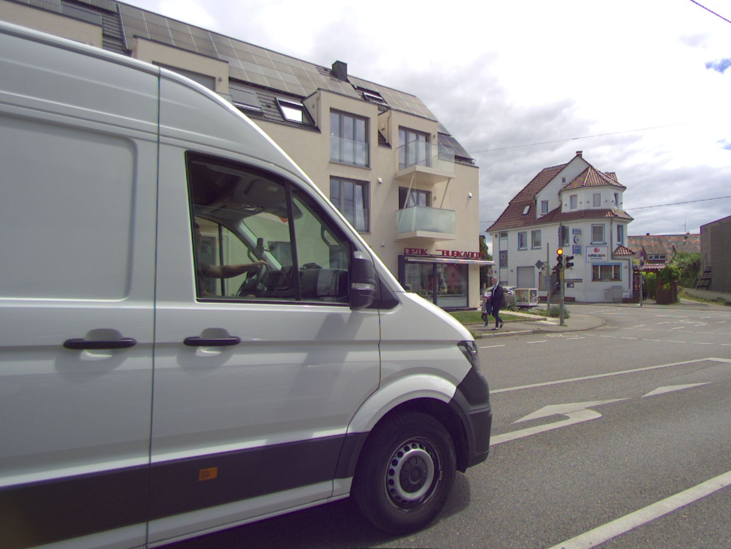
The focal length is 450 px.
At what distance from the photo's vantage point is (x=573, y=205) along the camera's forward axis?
4097 centimetres

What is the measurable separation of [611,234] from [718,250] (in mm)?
12838

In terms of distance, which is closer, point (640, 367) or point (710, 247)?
point (640, 367)

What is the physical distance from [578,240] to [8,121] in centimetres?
4357

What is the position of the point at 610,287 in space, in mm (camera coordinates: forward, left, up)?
(38601, -21694, -1138)

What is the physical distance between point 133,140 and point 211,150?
0.34 meters

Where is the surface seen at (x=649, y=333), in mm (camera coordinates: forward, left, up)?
(14423, -9484, -1882)

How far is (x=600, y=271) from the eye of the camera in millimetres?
39424

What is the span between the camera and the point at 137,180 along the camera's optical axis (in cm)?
353

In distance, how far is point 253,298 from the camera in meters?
2.37

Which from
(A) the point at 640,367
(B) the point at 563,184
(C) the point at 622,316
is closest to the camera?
(A) the point at 640,367

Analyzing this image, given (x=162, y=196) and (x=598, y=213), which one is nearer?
(x=162, y=196)

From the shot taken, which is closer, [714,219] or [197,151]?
[197,151]

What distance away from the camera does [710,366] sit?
26.5 feet

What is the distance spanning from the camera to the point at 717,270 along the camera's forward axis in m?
43.5

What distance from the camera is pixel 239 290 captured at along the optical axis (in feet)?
7.81

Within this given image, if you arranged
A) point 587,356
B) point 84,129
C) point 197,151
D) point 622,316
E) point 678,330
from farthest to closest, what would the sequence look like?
point 622,316 → point 678,330 → point 587,356 → point 197,151 → point 84,129

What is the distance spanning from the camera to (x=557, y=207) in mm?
42510

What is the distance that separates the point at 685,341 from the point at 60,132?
1457cm

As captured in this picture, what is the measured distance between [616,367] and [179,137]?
8.42m

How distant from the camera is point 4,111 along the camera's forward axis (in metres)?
1.91

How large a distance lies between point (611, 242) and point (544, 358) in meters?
35.3

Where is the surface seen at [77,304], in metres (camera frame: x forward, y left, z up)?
(1.95, 1.20, -0.12)
